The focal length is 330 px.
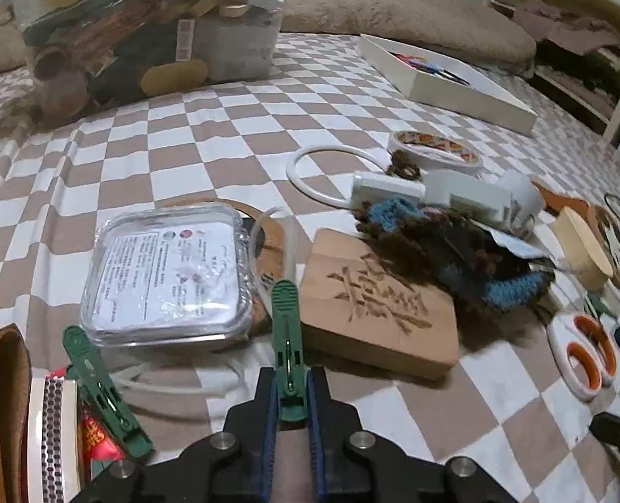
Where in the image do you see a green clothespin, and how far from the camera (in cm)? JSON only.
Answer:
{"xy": [287, 340], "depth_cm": 11.5}

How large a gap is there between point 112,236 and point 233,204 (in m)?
0.071

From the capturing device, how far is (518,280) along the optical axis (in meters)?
0.140

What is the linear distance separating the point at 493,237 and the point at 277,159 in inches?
6.38

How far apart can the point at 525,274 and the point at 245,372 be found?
143 millimetres

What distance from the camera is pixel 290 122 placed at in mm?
293

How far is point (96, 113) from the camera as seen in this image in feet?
0.995

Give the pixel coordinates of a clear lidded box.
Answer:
(171, 276)

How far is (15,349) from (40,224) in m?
0.098

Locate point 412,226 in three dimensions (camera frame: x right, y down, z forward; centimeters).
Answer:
(4.5, -1.2, 14.1)

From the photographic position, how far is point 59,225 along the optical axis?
0.534 feet

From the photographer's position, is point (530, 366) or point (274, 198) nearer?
point (530, 366)

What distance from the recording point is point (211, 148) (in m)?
0.245

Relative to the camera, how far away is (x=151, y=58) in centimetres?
31.2

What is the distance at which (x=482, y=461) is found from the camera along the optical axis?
0.333 feet

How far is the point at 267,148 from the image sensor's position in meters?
0.251

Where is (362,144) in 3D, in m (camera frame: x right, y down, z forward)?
(0.048, -0.097, 0.280)

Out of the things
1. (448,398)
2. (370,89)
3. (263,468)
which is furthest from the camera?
(370,89)

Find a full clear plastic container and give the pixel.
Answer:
[144,33]

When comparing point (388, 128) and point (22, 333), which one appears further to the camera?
point (388, 128)
